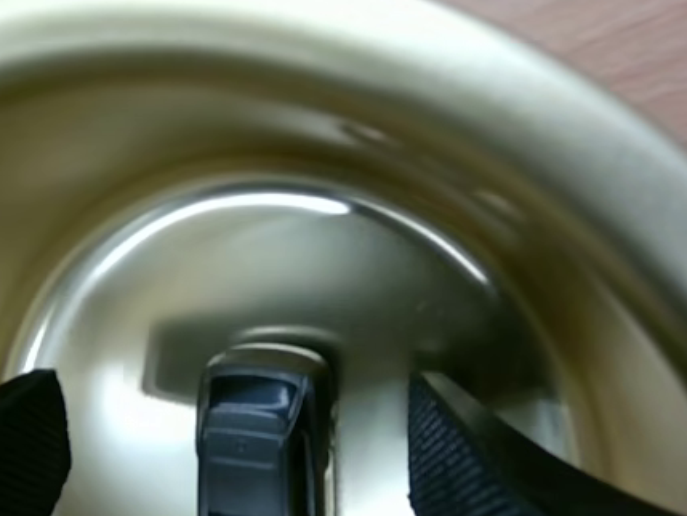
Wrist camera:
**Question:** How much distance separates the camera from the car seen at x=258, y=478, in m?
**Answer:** 0.114 metres.

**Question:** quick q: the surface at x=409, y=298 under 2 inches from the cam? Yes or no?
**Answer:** No.

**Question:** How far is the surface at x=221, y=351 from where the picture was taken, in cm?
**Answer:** 13.3 centimetres.

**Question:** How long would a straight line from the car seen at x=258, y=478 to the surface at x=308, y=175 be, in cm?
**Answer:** 5.8 centimetres.

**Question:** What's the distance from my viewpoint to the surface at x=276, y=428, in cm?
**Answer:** 11.3 centimetres.

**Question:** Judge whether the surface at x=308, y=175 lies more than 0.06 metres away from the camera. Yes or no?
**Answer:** Yes.

